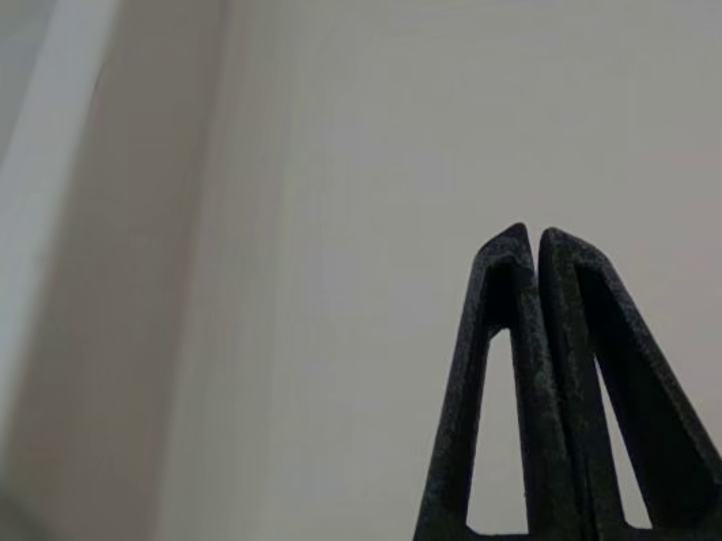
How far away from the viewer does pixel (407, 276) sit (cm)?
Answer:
24.6 cm
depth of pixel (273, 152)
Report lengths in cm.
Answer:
28.3 cm
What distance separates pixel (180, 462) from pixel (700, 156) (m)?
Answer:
0.171 m
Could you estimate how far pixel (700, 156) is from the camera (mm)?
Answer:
253 mm
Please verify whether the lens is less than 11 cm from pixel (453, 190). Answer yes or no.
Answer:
No
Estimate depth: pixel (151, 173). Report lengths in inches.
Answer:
9.6 in
